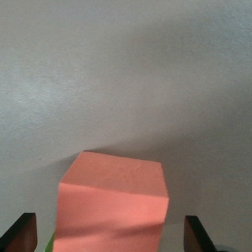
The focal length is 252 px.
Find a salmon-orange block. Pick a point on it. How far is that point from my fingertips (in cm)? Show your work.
Where the fingertips would meet: at (110, 228), depth ≈ 16.4 cm
Salmon-orange block: at (111, 224), depth ≈ 14.5 cm
Ahead = object depth − fingertip depth = 14.5 − 16.4 = -1.9 cm
Right of the fingertips ≈ 0.1 cm
Down from the fingertips ≈ -1.0 cm
Total distance = √(ahead² + right² + down²) = √((-1.9)² + 0.1² + (-1.0)²) = 2.1 cm
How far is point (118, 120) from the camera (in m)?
0.190
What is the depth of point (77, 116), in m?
0.190
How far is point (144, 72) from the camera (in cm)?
18.1
